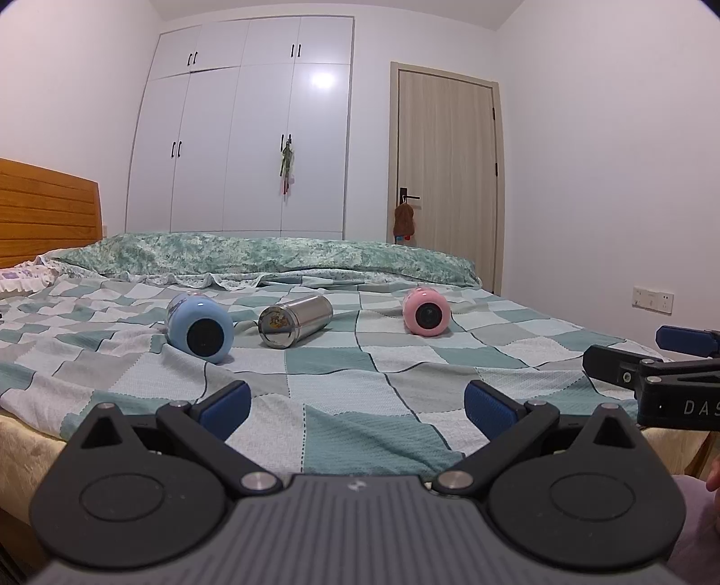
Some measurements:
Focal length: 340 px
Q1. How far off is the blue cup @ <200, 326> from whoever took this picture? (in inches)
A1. 13.9 in

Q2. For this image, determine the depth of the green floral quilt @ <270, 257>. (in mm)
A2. 1135 mm

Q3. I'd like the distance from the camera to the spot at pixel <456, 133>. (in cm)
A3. 225.8 cm

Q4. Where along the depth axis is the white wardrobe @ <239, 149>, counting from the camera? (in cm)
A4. 211.4 cm

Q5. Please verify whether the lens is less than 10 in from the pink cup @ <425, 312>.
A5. no

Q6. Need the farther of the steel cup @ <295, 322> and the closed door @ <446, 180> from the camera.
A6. the closed door

